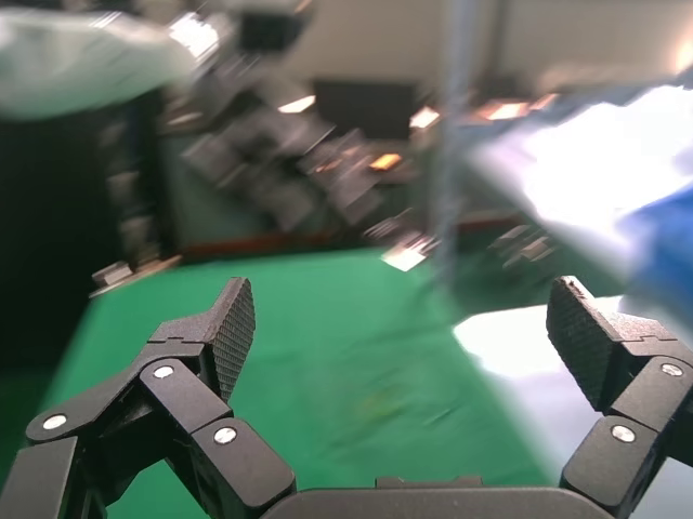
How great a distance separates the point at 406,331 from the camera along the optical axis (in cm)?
75.8

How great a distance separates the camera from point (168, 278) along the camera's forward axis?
0.87 m

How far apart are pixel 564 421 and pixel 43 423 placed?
2.232 feet

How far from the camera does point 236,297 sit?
0.14 metres

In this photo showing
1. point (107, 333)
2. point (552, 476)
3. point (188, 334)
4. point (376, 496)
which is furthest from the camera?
point (107, 333)

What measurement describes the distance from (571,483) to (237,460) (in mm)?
52

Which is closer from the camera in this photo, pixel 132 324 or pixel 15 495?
pixel 15 495

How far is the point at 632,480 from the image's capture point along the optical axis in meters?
0.07

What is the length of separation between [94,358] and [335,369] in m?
0.34

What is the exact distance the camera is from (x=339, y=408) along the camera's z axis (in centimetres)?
61.4

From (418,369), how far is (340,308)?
0.607ft

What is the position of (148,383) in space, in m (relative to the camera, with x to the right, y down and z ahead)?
(-0.041, 0.026, 0.099)

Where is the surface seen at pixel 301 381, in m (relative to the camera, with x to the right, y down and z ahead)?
(-0.061, 0.168, 0.654)

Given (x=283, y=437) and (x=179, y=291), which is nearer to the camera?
(x=283, y=437)

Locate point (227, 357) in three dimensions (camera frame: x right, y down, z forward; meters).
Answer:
(-0.031, 0.026, 0.126)

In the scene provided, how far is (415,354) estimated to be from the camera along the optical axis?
2.338 ft

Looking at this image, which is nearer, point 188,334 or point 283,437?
point 188,334

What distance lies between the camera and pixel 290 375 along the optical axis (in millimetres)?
665

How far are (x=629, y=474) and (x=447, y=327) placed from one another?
0.72 metres

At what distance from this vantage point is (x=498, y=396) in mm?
638

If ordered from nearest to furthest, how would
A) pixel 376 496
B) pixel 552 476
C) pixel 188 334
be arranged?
1. pixel 376 496
2. pixel 188 334
3. pixel 552 476

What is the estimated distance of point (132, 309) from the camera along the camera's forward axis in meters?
0.79
